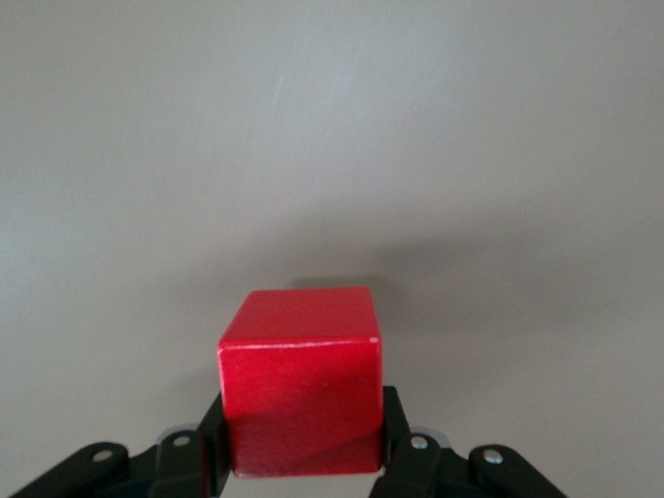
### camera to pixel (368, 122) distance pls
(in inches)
7.3

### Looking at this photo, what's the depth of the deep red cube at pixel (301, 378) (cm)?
11.9

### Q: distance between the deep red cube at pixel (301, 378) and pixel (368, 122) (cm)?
12.2

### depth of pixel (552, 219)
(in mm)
194

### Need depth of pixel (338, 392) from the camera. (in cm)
12.0

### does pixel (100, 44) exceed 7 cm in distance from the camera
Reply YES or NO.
YES.

